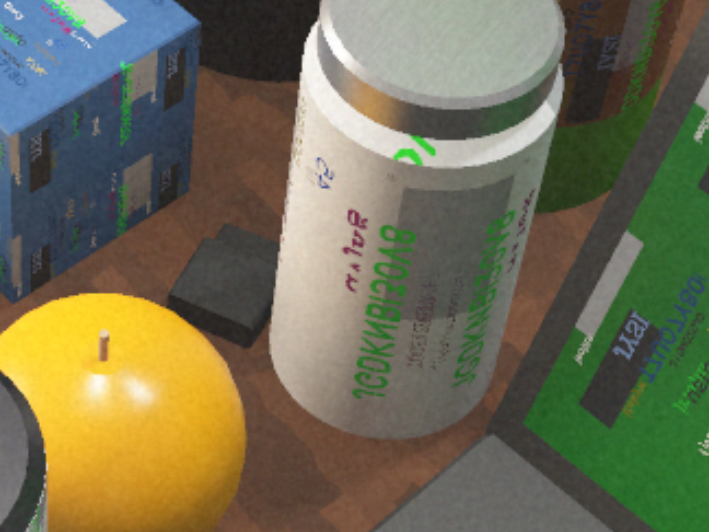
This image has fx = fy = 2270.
Question: What is the direct line distance between pixel (322, 351) and the jar at (412, 182)? Reply in plain English.
Answer: Pixel (322, 351) and the jar at (412, 182) are 3.2 in apart.

Question: What is the direct line distance between pixel (364, 209) and the plug at (228, 285)? Reply in plain English.
Answer: Pixel (364, 209) and the plug at (228, 285) are 4.1 in apart.

Question: What is the direct line distance between pixel (187, 160) and pixel (263, 171)? Reply in plain English.
Answer: Pixel (187, 160) and pixel (263, 171) are 1.3 in apart.

Question: What is the direct line distance between pixel (16, 136) and pixel (9, 62)? Reply in plain English.
Answer: Pixel (16, 136) and pixel (9, 62) are 1.0 in apart.

Question: Guess how far pixel (364, 209) is from the lens. Reply in plain English.
Answer: The distance between the lens and pixel (364, 209) is 22.6 in.

Question: distance from camera to the jar at (412, 182)? Reply in plain English.
Answer: The jar at (412, 182) has a depth from the camera of 22.1 in.

Question: camera to the plug at (228, 285) distance pls
Reply in plain English.
Answer: Relative to the camera, the plug at (228, 285) sits at a depth of 26.4 in.

Question: Could you estimate how far pixel (322, 351) is from the camera? Reply in plain English.
Answer: Pixel (322, 351) has a depth from the camera of 24.6 in.

